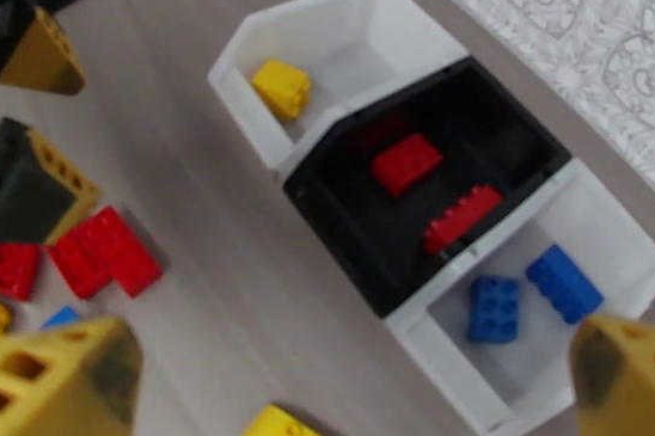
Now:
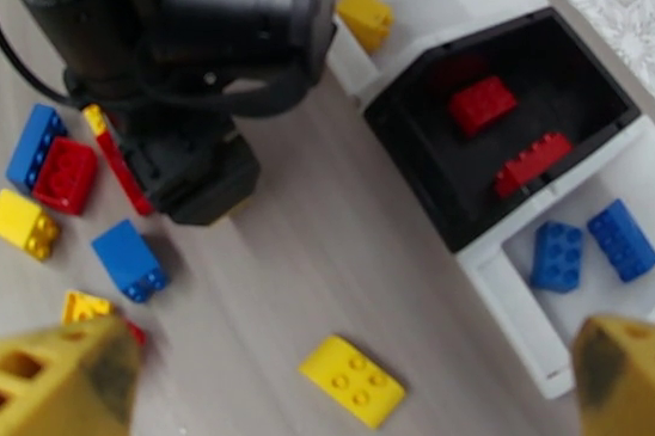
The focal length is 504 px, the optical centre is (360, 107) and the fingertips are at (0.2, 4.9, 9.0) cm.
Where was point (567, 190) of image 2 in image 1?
[499, 242]
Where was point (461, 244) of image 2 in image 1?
[389, 309]
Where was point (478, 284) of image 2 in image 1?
[408, 348]
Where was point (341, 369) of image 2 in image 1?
out of view
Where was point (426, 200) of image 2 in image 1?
[349, 268]
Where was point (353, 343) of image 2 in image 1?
[290, 411]
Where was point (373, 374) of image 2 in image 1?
out of view
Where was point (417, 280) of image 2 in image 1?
[349, 345]
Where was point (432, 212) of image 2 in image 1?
[356, 279]
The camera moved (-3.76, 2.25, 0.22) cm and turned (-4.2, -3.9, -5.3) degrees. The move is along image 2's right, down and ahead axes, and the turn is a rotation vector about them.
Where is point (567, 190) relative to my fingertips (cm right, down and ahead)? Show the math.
In image 1: (499, 242)
Lens distortion: too large to triangulate
Estimated depth ≈ 29.4 cm
Right of the camera ≈ 13.1 cm
Down from the camera ≈ 5.3 cm
From the fingertips = (right, down, depth) - fingertips = (13.1, 5.3, 29.4) - (0.2, 4.9, 9.0) = (12.9, 0.4, 20.4) cm
Is that point where the fingertips would close? no
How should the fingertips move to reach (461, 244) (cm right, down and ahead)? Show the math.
In image 1: (389, 309)
Lens distortion: too large to triangulate
Estimated depth ≈ 30.9 cm
Right of the camera ≈ 6.5 cm
Down from the camera ≈ 8.8 cm
From the fingertips = (right, down, depth) - fingertips = (6.5, 8.8, 30.9) - (0.2, 4.9, 9.0) = (6.3, 3.9, 21.9) cm
Is that point where the fingertips would close? no
